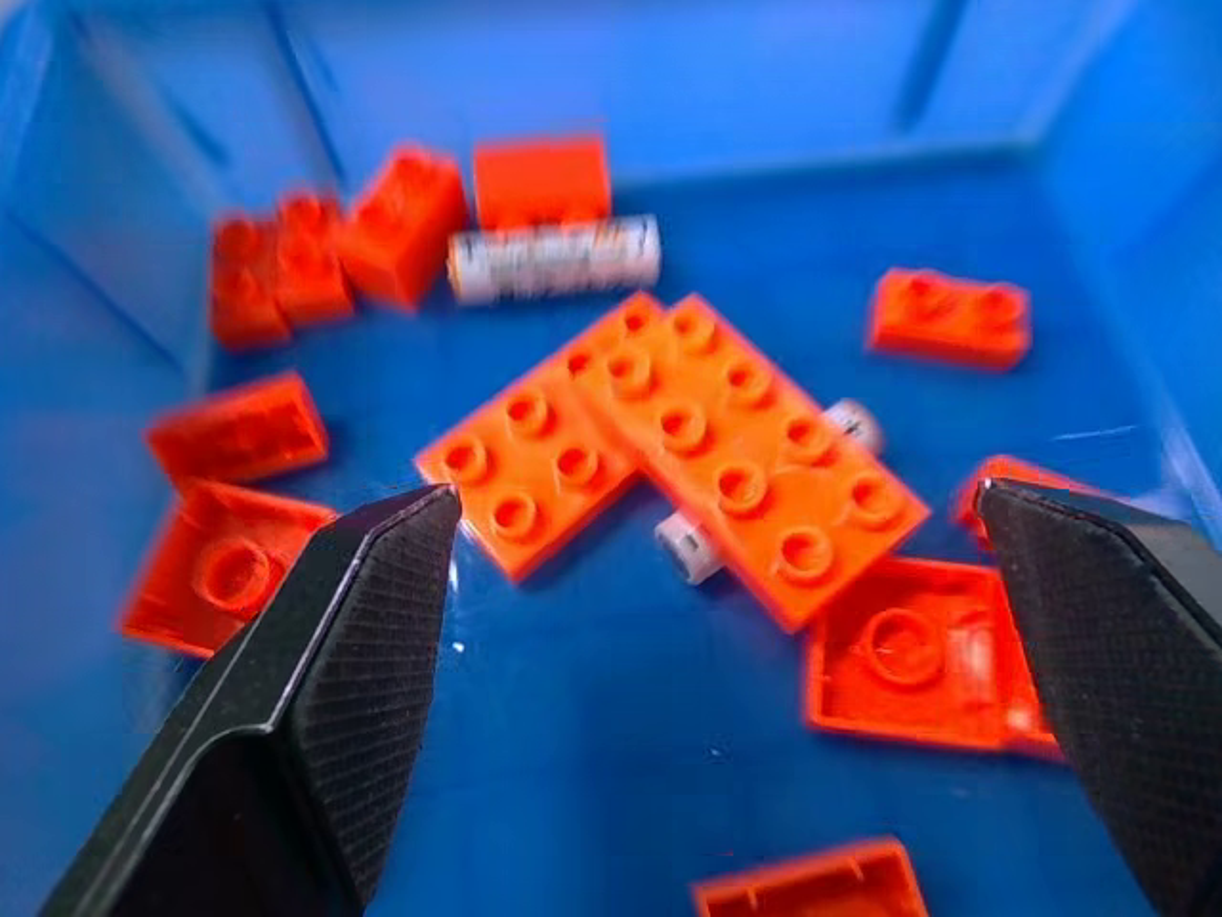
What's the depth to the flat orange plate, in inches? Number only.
6
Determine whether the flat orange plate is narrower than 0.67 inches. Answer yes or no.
No.
